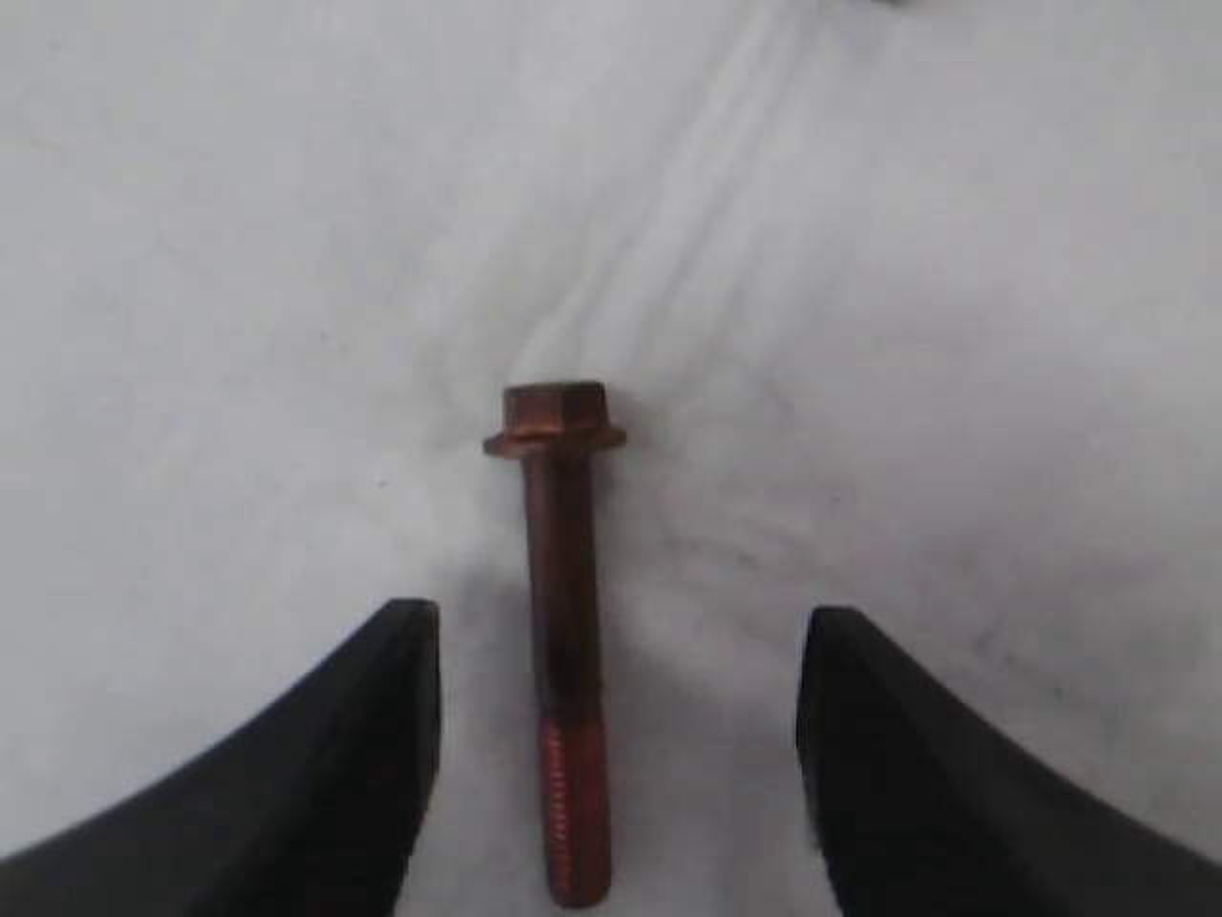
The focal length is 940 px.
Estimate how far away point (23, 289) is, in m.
0.14
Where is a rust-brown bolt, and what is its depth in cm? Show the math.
Location: (568, 660)
Endpoints: (542, 840), (556, 382)
Apparent size = sqrt((556 - 542)**2 + (840 - 382)**2) = 458 px
Physical size ~ 6.6 cm
Distance from the camera = focal length * physical size / apparent size = 940 * 6.6 / 458 = 13.5 cm
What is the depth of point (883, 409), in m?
0.14
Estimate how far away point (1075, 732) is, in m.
0.14
